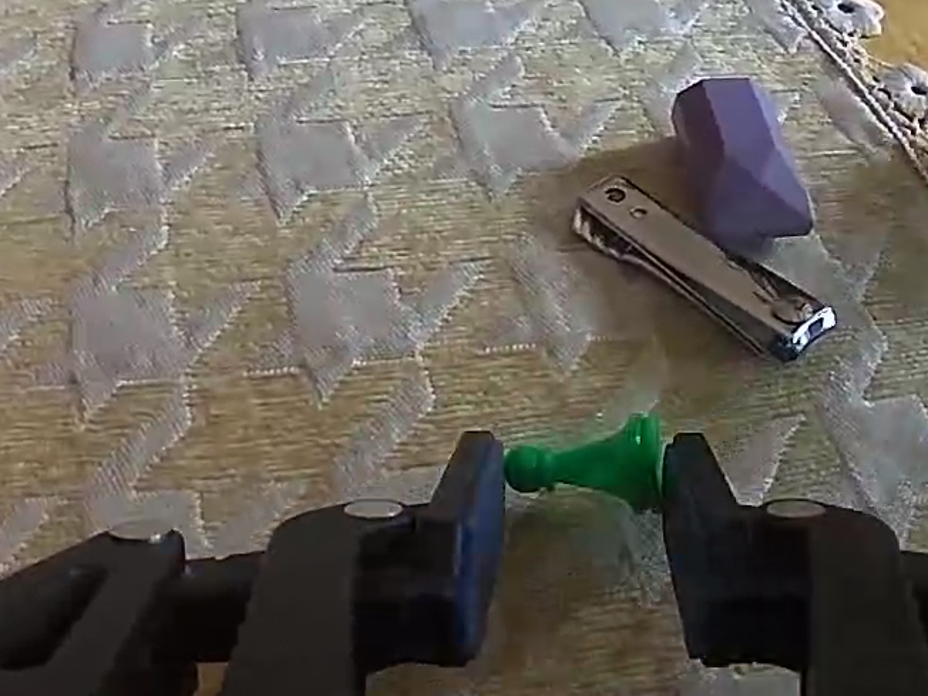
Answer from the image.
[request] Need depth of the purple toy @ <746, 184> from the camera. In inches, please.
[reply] about 8.2 inches
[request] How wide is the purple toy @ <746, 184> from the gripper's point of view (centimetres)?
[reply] about 2.1 centimetres
